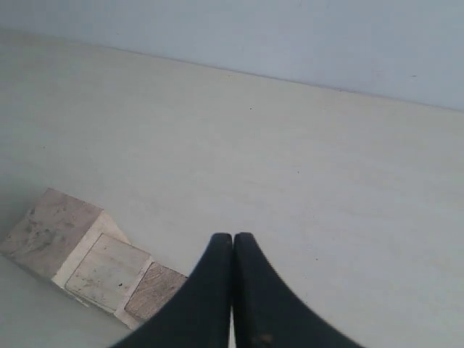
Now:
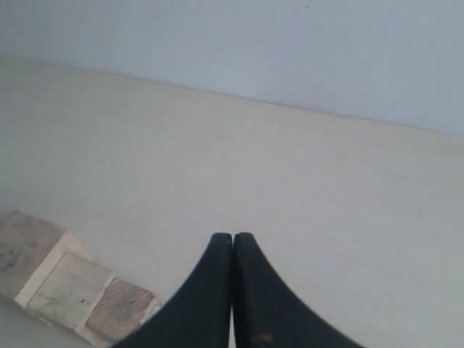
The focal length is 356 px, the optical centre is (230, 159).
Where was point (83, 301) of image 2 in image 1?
[121, 284]
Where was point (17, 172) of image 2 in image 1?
[50, 150]
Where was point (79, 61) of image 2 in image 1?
[110, 38]
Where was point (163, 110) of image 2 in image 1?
[197, 88]
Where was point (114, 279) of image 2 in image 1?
[152, 263]
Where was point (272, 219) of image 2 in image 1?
[316, 204]
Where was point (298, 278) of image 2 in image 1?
[347, 267]
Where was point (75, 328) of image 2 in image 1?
[114, 311]
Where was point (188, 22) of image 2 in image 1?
out of view
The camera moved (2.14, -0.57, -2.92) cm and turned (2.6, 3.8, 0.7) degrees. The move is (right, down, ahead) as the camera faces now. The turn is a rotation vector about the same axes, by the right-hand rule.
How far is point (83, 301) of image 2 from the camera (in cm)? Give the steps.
In image 1: (121, 284)
Lens distortion: small
Corrected for the turn = (121, 284) rotated by (-2.6, -3.8, -0.7) degrees = (94, 307)
Shift in x = 94 - 83 = 11 px
Pixels from centre = 94 - 230 = -136 px
Depth = (focal length * move right - pixels from centre * move ahead) / shift = (356 * 2.14 - (-136) * (-2.92)) / 11 = (761.84 - 397.12) / 11 = 364.72 / 11 = 33.2 cm
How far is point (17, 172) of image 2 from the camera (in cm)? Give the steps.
In image 1: (50, 150)
Lens distortion: small
Corrected for the turn = (50, 150) rotated by (-2.6, -3.8, -0.7) degrees = (19, 169)
Shift in y = 169 - 172 = -3 px, too small to triangulate
Estimated depth ~ 54.6 cm
